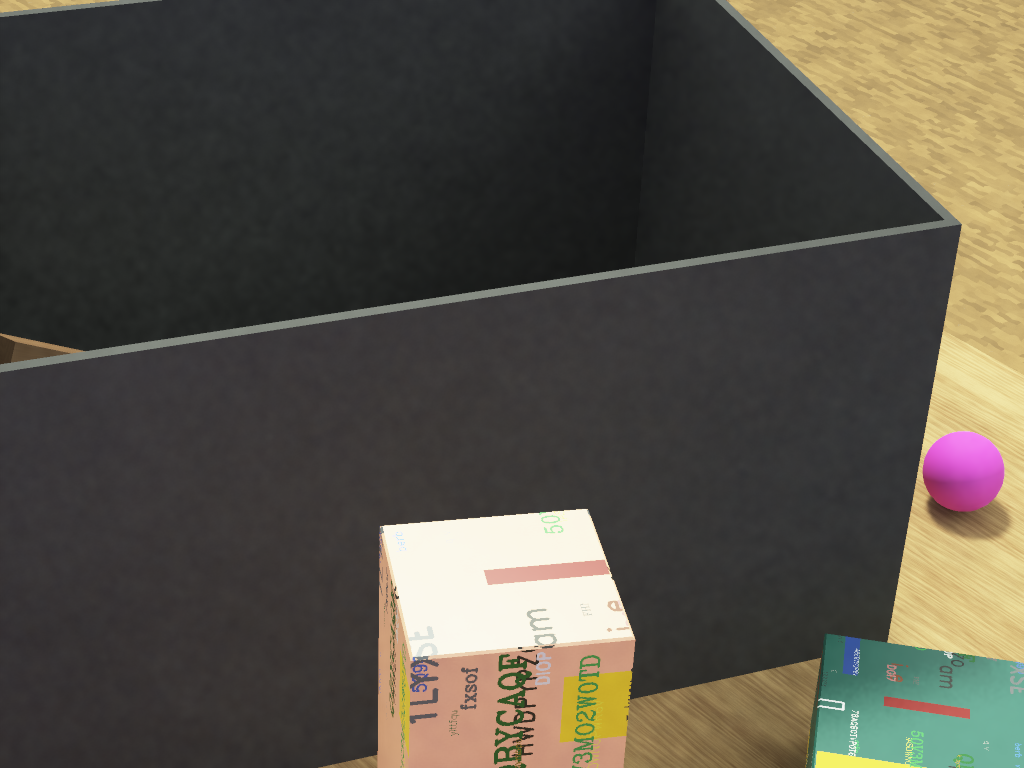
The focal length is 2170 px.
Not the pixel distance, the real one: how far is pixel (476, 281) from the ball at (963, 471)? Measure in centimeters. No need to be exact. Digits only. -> 28
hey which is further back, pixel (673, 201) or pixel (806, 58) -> pixel (806, 58)
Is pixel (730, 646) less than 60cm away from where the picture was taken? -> No.
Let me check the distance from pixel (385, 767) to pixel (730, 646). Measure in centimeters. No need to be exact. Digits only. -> 26
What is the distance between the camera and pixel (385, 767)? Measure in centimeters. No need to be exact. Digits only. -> 74
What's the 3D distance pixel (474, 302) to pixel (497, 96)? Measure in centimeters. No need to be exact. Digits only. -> 33
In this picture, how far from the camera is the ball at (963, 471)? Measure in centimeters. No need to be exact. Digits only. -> 106
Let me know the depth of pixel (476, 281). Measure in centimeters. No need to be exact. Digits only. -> 117
